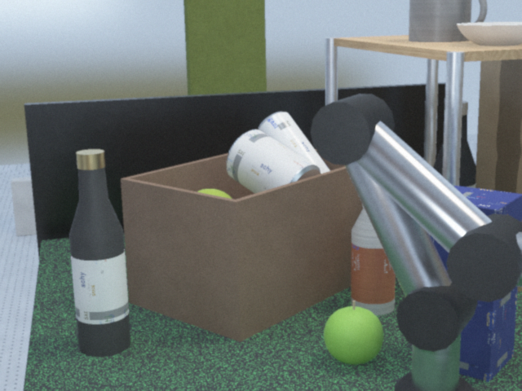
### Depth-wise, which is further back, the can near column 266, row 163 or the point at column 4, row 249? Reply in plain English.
The point at column 4, row 249 lies farther out.

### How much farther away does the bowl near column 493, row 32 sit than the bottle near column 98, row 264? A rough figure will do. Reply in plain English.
Roughly 6 inches.

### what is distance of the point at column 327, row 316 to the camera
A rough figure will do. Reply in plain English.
Approximately 39 inches.

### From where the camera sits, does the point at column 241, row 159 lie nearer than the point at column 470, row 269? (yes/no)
No.

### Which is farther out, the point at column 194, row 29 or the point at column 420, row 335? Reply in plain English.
The point at column 194, row 29, I'd say.

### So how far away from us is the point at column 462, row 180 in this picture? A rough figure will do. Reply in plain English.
The point at column 462, row 180 sits about 43 inches away.

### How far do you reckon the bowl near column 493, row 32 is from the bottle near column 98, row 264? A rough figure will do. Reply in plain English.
Around 23 inches.

